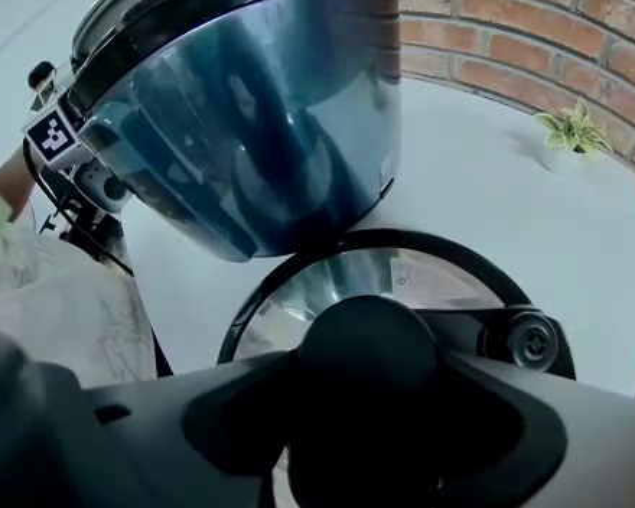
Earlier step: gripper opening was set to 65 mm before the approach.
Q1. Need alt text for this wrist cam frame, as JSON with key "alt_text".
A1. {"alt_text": "Wrist camera view of a shiny blue appliance and a black-rimmed glass lid on a white table, with a small plant near a brick wall"}

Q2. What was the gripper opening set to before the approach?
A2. It was set to 65 mm.

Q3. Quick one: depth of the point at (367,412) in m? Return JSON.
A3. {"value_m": 0.082}

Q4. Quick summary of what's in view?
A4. A gripper is over a round, black-rimmed clear lid on a white surface, next to a glossy rounded appliance, with a small potted plant and brickwork in the background.

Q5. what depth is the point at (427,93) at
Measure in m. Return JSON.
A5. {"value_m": 0.301}

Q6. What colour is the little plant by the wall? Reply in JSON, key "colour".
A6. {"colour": "green"}

